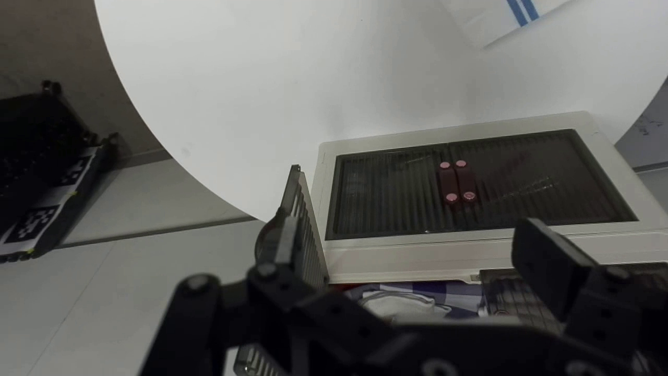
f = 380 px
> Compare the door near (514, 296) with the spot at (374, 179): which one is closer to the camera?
Closer: the door near (514, 296)
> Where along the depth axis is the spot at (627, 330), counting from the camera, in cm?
The spot at (627, 330) sits about 9 centimetres away.
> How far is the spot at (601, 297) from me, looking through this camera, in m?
The spot at (601, 297) sits about 0.10 metres away.
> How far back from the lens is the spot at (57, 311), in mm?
1177 millimetres.
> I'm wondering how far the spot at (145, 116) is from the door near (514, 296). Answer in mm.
That's roughly 730 millimetres.
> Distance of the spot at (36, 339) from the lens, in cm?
Maybe 111 centimetres.
